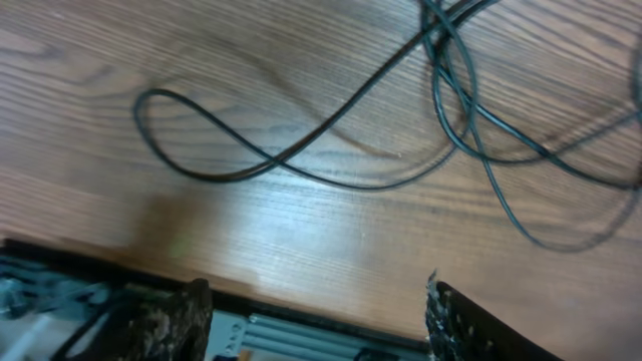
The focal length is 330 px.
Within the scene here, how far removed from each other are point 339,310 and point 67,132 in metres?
0.301

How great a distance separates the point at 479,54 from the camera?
220 mm

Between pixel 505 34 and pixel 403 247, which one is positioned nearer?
pixel 505 34

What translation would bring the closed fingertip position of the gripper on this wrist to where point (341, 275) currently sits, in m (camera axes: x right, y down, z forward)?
(0.020, 0.061, 0.231)

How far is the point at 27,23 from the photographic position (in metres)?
0.220

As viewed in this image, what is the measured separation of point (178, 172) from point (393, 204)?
0.608 feet

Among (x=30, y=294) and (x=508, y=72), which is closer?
(x=508, y=72)

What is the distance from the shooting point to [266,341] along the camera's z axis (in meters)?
0.354

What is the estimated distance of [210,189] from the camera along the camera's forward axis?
0.281 metres

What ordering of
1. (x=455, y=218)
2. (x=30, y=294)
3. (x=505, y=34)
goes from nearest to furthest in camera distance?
(x=505, y=34), (x=455, y=218), (x=30, y=294)

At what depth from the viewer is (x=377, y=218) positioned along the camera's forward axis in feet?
0.952

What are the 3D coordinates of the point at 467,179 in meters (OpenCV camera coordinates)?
(0.120, -0.001, 0.268)

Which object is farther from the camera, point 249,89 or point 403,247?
point 403,247

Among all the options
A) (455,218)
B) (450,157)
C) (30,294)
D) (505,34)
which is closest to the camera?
(505,34)

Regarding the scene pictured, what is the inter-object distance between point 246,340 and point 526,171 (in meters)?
0.319

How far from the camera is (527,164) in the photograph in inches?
10.21

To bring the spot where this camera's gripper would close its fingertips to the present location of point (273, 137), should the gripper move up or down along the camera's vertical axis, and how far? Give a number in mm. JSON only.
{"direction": "up", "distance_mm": 68}

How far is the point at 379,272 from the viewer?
323 millimetres

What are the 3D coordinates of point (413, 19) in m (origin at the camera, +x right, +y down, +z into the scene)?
(0.060, -0.105, 0.211)

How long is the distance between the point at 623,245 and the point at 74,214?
1.660 feet

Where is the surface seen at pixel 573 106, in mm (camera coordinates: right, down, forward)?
(183, -54, 235)

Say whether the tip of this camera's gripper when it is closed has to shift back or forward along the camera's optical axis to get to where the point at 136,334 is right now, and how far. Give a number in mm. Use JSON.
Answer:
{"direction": "back", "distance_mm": 33}

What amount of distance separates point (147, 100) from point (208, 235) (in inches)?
5.13

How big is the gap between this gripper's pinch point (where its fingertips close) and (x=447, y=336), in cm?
3.6

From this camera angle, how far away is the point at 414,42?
0.217m

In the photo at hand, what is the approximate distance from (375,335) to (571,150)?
0.266m

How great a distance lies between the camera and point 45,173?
27.9cm
